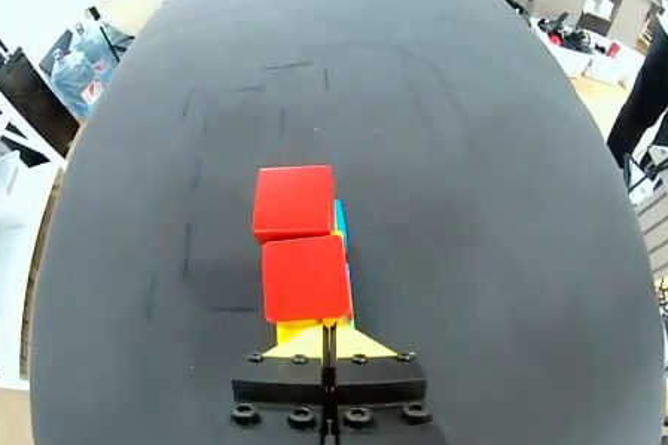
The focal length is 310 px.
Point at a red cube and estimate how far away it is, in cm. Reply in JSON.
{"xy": [292, 195], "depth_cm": 12.4}
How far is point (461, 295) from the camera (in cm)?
21.3
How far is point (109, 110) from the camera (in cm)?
34.5
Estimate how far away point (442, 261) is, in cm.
22.6
